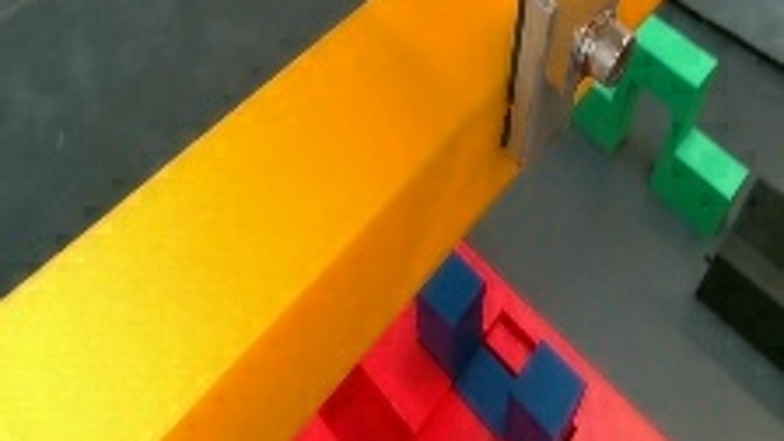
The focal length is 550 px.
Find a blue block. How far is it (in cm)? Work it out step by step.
Location: (474, 309)
Opposite edges: (424, 345), (486, 283)
Apparent span = √((486 - 424)² + (345 - 283)²) = 88 px
True span ≈ 5.5 cm
Distance = focal length · true span / apparent span = 550 · 5.5 / 88 = 34.4 cm
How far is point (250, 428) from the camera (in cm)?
11.3
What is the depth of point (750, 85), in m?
0.533
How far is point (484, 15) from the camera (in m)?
0.142
